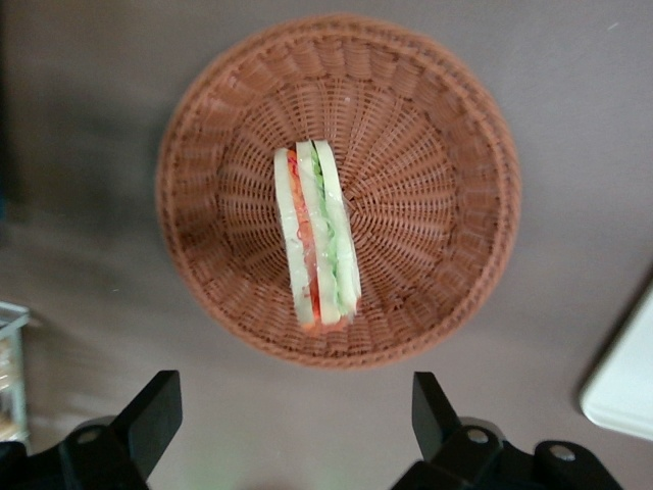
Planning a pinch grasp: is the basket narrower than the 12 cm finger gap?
Nope

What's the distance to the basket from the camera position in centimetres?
32.2 cm

